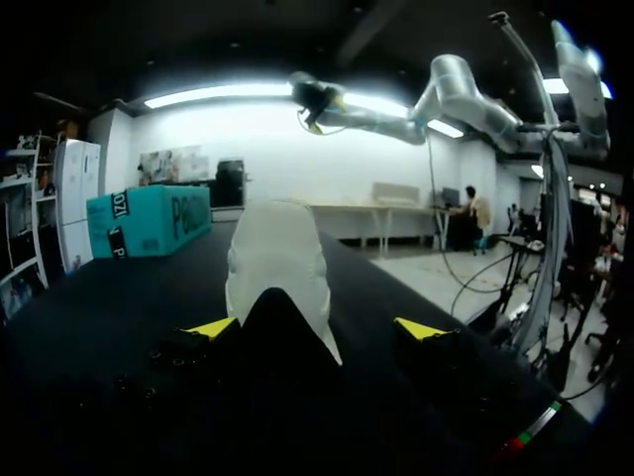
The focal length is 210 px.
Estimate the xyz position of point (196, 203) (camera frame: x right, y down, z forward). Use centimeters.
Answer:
(-37.7, -12.3, 56.7)

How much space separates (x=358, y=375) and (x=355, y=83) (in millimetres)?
3512

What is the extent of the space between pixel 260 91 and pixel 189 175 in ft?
5.136

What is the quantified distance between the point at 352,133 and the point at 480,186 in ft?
10.433

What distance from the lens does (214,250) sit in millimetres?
447

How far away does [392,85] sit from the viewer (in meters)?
2.673

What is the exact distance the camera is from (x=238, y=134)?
2.685 metres

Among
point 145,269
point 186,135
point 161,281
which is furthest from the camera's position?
point 186,135

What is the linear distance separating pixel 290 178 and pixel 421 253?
2454 millimetres

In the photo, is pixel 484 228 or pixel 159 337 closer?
pixel 159 337

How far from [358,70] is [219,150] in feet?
8.353

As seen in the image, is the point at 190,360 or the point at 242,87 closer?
the point at 190,360

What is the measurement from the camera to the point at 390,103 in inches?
103.86

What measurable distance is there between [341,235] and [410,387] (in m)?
3.331

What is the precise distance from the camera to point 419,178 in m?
3.543

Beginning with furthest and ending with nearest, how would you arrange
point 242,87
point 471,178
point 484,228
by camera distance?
point 471,178 > point 484,228 > point 242,87

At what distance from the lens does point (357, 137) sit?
3.121m

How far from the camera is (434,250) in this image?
339.0 centimetres

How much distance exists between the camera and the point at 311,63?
7.686 feet

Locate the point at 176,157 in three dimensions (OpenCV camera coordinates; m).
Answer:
(-2.177, -1.328, 2.500)

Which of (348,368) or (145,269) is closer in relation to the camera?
(348,368)

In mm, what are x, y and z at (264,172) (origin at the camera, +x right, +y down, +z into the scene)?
(-775, -1044, 2887)

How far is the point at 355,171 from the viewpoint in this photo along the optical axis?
3.214 meters
